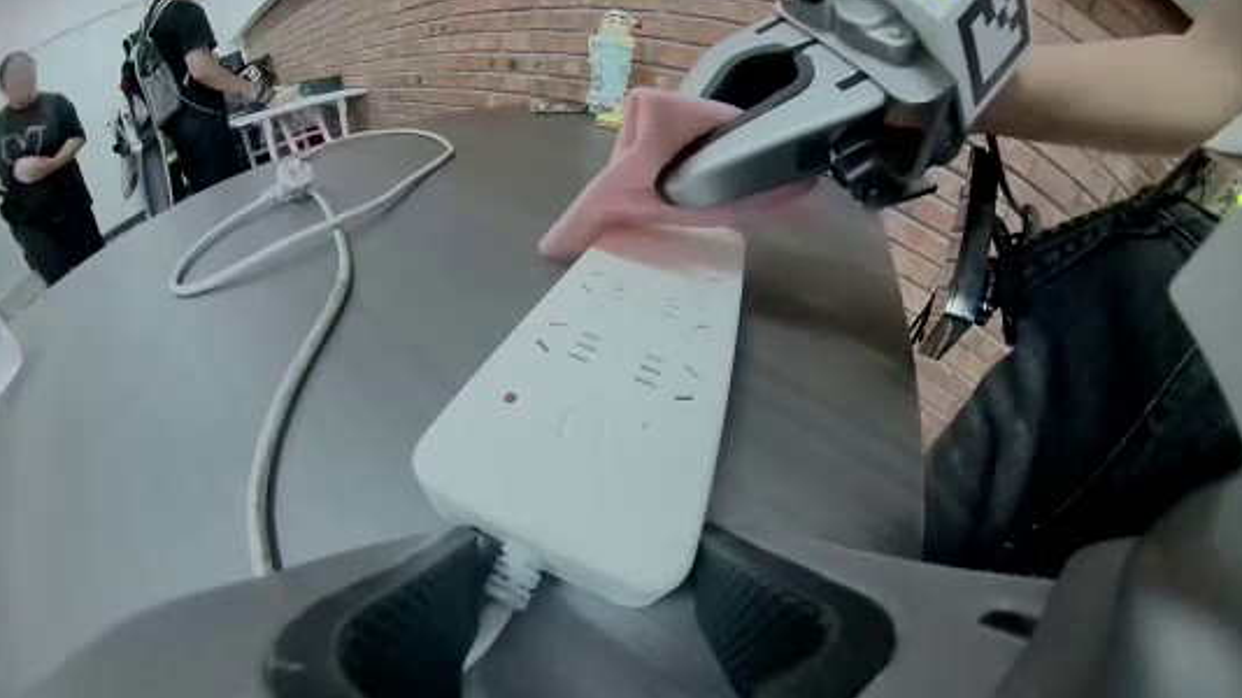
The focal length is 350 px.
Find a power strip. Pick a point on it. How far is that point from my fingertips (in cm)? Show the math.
Where the fingertips would meet: pixel (613, 519), depth ≈ 11.0 cm
Power strip: pixel (598, 385), depth ≈ 12.0 cm
Forward = object depth - fingertip depth = 12.0 - 11.0 = 1.0 cm
Right of the fingertips ≈ -0.5 cm
Down from the fingertips ≈ -4.4 cm
Distance = √(forward² + right² + down²) = √(1.0² + (-0.5)² + (-4.4)²) = 4.5 cm
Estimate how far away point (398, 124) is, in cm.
128.9
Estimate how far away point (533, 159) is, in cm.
39.4
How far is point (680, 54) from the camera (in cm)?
63.5
